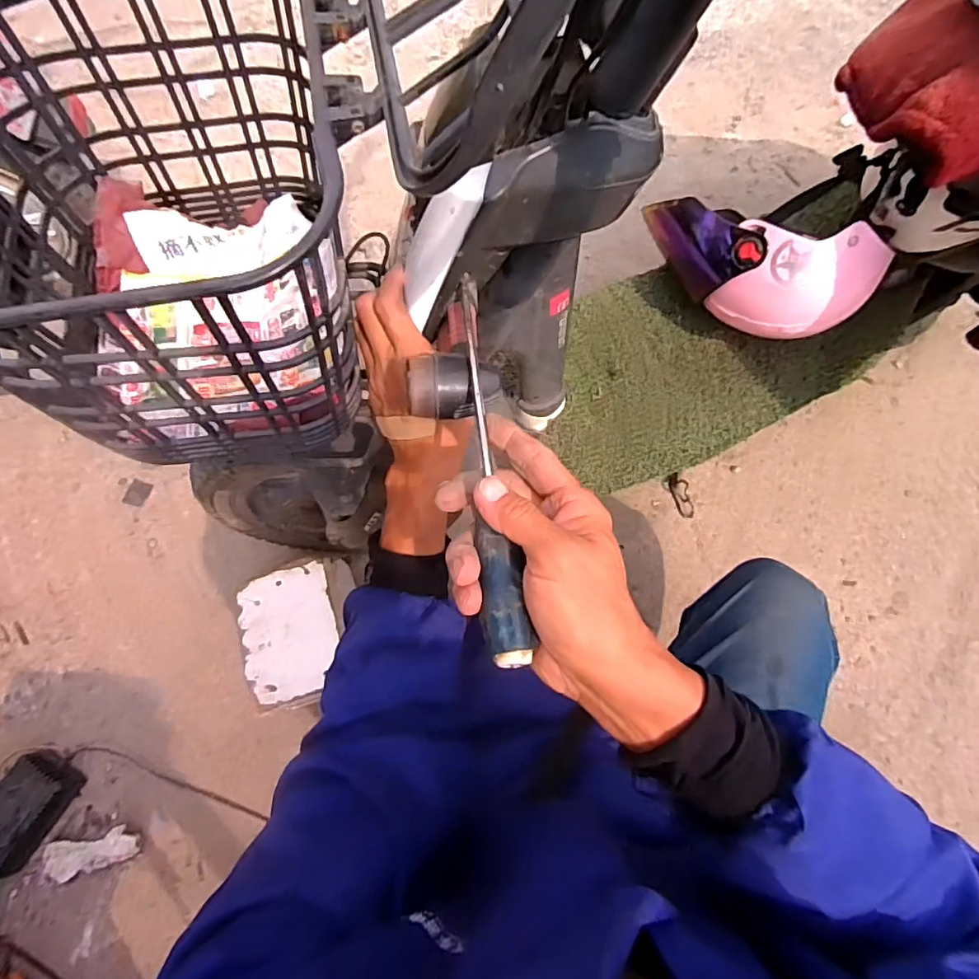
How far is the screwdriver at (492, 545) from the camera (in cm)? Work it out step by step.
Edges: (460, 287), (522, 667)
Physical span across the view ≈ 24.3 cm
Apparent span = √((522 − 460)² + (667 − 287)²) = 385 px
Focal length ≈ 530 px
Distance from the camera = focal length × physical span ÷ apparent span = 530 × 24.3 ÷ 385 = 33.5 cm
